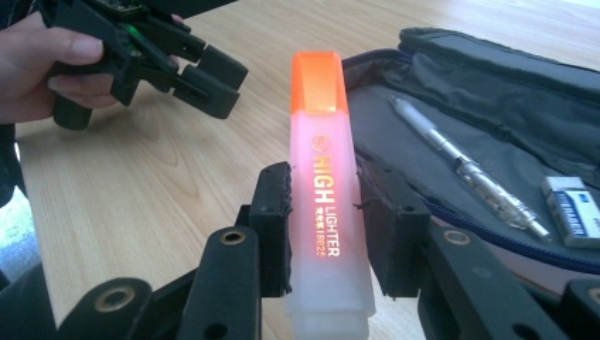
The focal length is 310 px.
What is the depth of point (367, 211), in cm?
8.8
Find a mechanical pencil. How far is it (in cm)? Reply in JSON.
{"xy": [467, 166], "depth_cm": 20.1}
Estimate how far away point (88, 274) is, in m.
0.184
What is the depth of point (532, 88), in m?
0.218
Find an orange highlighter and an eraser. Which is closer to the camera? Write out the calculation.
Orange highlighter: at (324, 206), depth: about 9.2 cm
Eraser: at (573, 213), depth: about 16.9 cm
Depths: 9.2 < 16.9
Closer: orange highlighter
